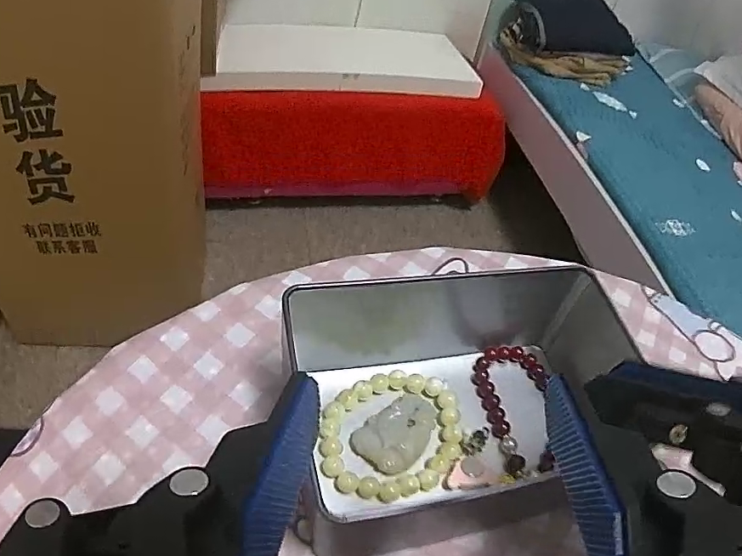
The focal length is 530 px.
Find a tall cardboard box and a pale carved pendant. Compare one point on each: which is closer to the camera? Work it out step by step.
Tall cardboard box: pixel (67, 121), depth ≈ 60.4 cm
Pale carved pendant: pixel (393, 434), depth ≈ 22.9 cm
Depths: 22.9 < 60.4
Answer: pale carved pendant
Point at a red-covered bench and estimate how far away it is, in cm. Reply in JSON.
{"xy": [350, 140], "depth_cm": 122.1}
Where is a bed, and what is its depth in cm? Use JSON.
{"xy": [733, 226], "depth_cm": 102.5}
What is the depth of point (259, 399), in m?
0.23
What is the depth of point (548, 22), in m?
1.25
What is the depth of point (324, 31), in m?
1.32
